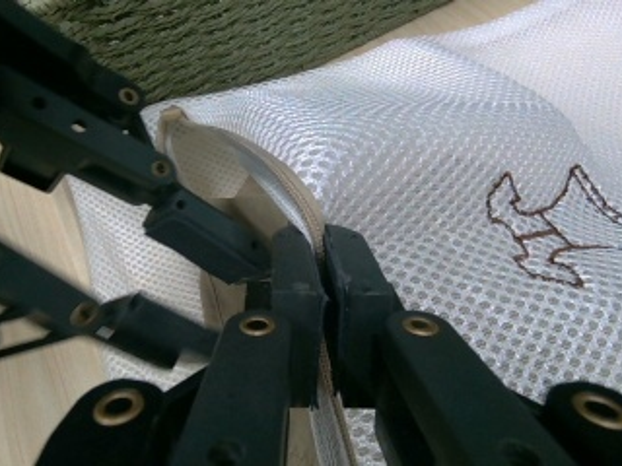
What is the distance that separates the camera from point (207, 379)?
72mm

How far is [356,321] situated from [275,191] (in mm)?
57

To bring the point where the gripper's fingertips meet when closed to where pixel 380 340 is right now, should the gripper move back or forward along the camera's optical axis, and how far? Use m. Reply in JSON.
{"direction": "back", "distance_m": 0.020}

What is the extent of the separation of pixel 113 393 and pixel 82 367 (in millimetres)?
181

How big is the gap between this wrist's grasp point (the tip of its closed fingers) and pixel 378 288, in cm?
2.1

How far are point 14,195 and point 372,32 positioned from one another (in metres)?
0.274

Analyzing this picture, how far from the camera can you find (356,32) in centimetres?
29.9

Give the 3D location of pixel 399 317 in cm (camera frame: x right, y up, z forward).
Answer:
(1.9, -1.9, 9.4)

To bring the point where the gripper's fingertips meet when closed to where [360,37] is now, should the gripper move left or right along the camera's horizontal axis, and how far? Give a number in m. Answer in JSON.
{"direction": "right", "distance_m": 0.035}

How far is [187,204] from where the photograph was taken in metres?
0.122

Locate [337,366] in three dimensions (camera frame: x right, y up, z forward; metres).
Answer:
(0.006, -0.031, 0.098)

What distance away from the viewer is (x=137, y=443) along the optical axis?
0.200 ft

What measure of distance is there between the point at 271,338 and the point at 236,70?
0.223 metres

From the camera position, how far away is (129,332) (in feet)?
0.264

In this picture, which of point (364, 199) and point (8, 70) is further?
point (364, 199)

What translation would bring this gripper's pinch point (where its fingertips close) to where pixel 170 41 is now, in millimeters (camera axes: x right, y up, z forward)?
(-77, 114, 112)

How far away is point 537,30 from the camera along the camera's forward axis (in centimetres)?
30.7

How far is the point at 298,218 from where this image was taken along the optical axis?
133 mm

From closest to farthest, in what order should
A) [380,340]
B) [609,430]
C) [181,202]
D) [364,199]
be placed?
[609,430] < [380,340] < [181,202] < [364,199]

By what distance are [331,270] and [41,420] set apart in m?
0.198

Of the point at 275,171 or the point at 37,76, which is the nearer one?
the point at 37,76

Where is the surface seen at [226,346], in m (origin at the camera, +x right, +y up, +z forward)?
(-0.017, -0.022, 0.082)

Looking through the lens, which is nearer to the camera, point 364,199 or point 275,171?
point 275,171

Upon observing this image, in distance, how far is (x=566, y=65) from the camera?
0.973 feet

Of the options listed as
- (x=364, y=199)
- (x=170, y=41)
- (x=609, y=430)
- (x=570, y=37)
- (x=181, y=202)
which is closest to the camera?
(x=609, y=430)

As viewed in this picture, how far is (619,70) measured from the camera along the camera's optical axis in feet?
0.970

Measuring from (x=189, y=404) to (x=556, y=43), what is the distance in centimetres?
33.8
